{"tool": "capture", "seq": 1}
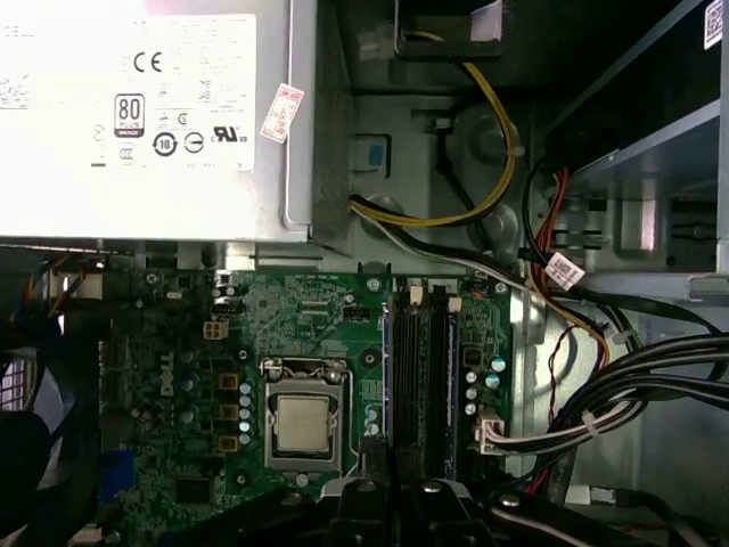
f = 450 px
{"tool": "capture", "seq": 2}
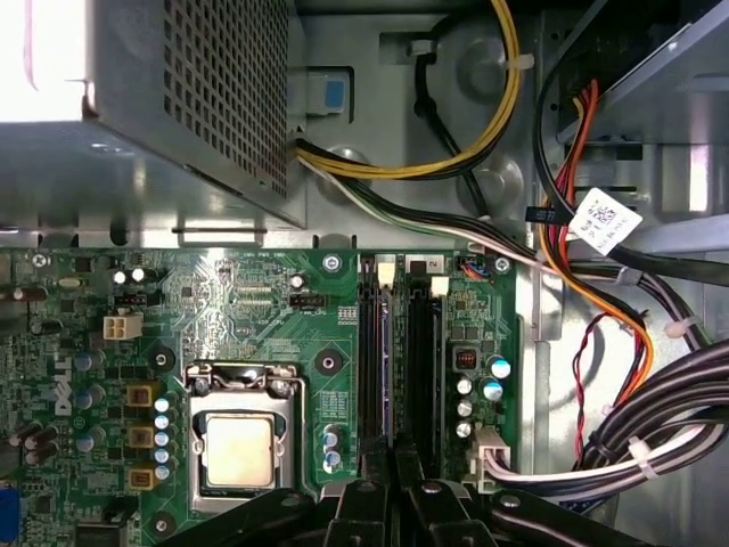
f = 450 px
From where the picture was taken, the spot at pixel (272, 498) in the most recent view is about 101 mm away.
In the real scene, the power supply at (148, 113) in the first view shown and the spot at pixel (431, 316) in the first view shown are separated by 175 mm, point to point.
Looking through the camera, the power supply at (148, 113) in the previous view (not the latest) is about 123 mm away.
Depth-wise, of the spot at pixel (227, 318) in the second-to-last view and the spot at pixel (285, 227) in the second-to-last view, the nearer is the spot at pixel (285, 227) in the second-to-last view.
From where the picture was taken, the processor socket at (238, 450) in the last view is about 193 mm away.
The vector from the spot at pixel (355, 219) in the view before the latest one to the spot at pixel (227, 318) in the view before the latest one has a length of 96 mm.
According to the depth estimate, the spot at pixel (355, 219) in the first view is 270 mm from the camera.
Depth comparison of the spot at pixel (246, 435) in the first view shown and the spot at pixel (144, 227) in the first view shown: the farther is the spot at pixel (246, 435) in the first view shown.
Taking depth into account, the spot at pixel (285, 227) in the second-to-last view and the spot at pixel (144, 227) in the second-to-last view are 40 mm apart.
